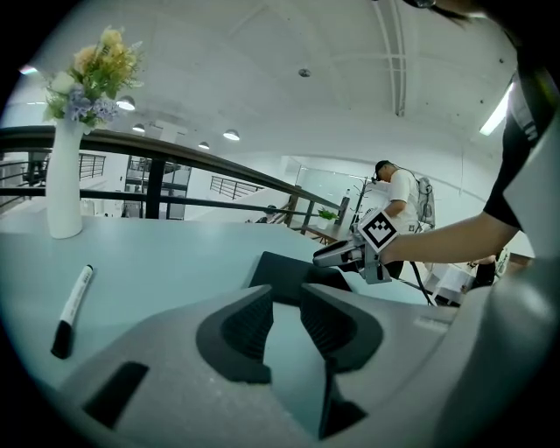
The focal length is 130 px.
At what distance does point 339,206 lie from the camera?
2.428m

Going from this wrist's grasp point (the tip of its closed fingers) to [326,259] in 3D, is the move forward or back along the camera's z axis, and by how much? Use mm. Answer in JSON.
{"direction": "forward", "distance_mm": 177}

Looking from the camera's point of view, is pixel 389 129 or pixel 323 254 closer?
pixel 323 254

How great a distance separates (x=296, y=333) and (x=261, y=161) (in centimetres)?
503.1

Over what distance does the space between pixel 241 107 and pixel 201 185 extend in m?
3.875

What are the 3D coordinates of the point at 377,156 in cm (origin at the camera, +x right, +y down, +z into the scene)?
(197.1, -137.4, 228.9)

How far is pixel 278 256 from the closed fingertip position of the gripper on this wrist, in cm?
24.6

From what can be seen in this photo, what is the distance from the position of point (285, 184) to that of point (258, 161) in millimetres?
4148

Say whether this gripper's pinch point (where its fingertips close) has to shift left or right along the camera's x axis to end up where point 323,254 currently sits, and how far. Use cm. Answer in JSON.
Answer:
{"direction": "right", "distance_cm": 8.6}

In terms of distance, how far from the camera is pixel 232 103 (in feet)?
10.254

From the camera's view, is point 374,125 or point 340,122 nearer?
point 374,125

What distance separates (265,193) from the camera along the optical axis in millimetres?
2865

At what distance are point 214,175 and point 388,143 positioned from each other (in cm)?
651.3

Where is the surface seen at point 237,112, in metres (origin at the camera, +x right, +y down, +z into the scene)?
(-1.563, -3.629, 3.533)

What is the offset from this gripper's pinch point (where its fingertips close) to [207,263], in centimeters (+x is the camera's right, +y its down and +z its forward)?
(-16.6, 3.6, 13.4)

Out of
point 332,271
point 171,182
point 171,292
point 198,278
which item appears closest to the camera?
point 171,292

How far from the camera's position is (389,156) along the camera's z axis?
2140mm

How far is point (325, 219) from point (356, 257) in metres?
0.855

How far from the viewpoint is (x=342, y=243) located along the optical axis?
30.8cm

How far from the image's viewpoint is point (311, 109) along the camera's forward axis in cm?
301.8

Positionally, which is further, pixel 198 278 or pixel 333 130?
pixel 333 130

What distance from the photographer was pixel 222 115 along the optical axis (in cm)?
366.0

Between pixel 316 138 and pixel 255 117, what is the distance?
8.035 ft

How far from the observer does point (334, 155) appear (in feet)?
9.295

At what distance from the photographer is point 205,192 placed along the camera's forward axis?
5509 millimetres

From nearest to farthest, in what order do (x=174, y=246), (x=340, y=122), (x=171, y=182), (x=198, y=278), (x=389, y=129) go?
(x=198, y=278) → (x=174, y=246) → (x=389, y=129) → (x=340, y=122) → (x=171, y=182)

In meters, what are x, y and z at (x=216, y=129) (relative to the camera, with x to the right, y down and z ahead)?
(-2.782, -3.778, 4.419)
